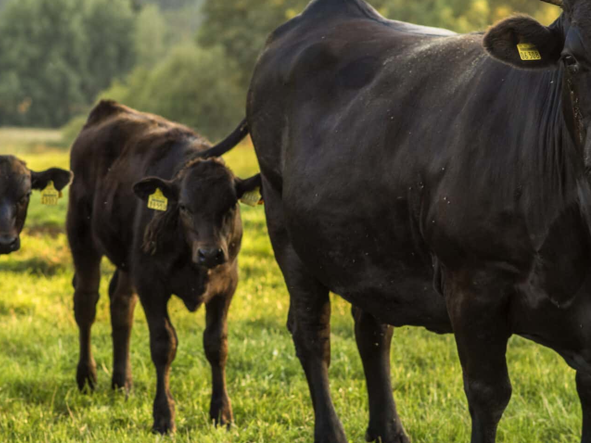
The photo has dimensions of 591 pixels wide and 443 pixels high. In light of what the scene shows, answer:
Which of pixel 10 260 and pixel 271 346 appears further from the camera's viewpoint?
pixel 10 260

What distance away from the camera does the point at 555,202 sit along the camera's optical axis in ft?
16.2

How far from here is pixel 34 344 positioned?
30.9 ft

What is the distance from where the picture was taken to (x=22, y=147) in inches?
2240

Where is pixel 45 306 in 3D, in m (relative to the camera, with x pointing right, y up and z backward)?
(-2.55, -0.87, -10.92)

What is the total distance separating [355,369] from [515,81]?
12.3 ft

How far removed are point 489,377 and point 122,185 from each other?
3922 mm

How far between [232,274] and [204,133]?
54415 mm

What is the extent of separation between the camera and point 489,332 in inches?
207

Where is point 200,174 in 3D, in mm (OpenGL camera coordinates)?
(-670, 335, -7574)

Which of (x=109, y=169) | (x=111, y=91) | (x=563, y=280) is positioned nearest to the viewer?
(x=563, y=280)

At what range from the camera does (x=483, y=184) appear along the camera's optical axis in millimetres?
5172

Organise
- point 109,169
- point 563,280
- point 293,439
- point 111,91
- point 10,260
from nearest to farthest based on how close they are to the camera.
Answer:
1. point 563,280
2. point 293,439
3. point 109,169
4. point 10,260
5. point 111,91

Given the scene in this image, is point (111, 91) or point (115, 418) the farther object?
point (111, 91)

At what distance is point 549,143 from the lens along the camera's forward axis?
16.3 ft

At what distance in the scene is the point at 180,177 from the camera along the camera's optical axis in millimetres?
7637

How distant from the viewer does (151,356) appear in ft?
26.9

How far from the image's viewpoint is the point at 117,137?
895 cm

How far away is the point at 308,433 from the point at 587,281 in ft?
8.87

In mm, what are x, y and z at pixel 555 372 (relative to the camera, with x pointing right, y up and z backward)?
(1942, -1128, -8251)

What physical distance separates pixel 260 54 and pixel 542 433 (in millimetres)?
3223

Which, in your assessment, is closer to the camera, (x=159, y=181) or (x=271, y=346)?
(x=159, y=181)

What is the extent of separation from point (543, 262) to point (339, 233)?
1.51 metres
